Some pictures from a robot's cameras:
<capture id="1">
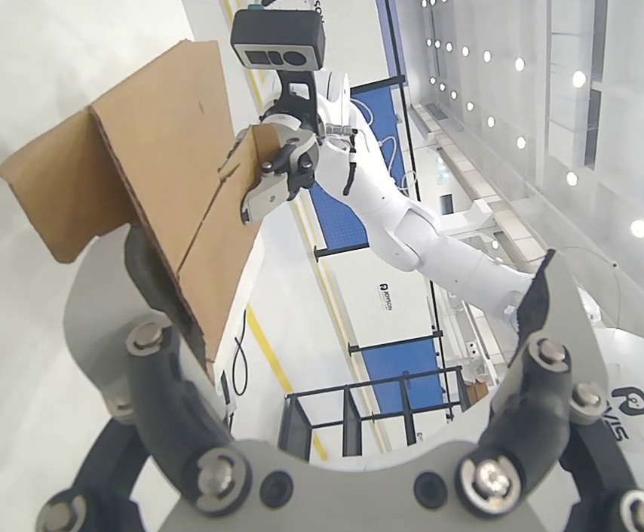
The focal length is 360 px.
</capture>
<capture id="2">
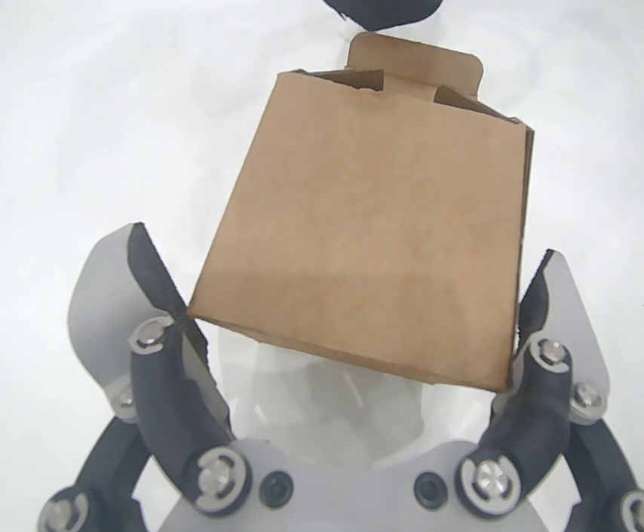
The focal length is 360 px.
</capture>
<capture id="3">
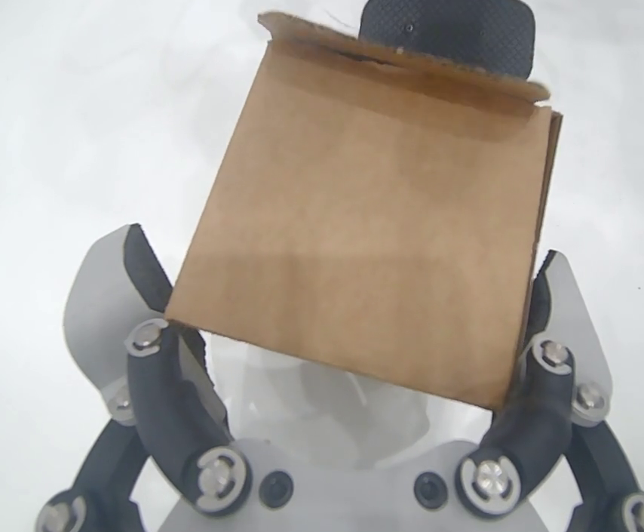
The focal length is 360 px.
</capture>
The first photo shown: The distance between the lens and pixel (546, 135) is 4.80 m.
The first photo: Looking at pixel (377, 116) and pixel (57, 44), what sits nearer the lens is pixel (57, 44).
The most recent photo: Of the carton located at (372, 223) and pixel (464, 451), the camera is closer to pixel (464, 451).
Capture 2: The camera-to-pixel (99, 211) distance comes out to 0.19 m.
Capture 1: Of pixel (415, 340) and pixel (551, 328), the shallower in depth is pixel (551, 328).
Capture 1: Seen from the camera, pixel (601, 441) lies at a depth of 0.07 m.
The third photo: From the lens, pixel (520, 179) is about 0.09 m away.
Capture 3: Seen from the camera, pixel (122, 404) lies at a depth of 0.09 m.
